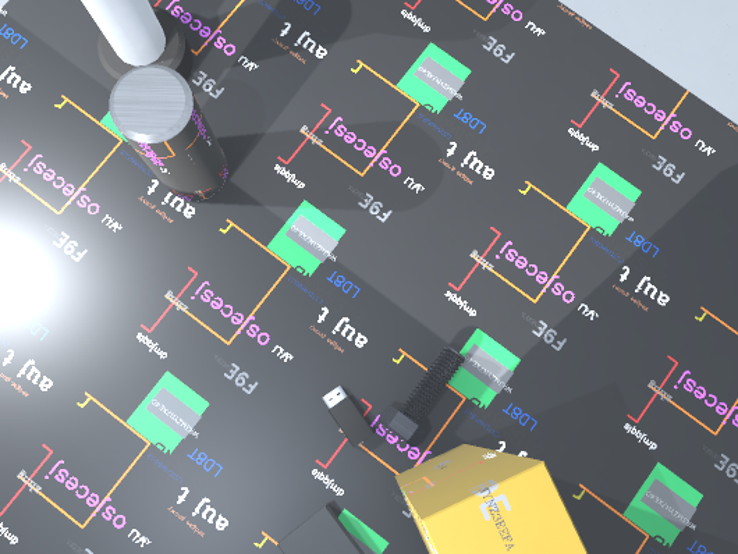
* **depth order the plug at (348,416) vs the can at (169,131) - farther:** the plug
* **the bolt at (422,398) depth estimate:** 56 centimeters
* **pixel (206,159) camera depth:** 54 centimeters
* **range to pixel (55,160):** 61 centimeters
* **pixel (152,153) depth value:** 50 centimeters
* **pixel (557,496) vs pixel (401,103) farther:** pixel (401,103)
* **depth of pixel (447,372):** 56 centimeters
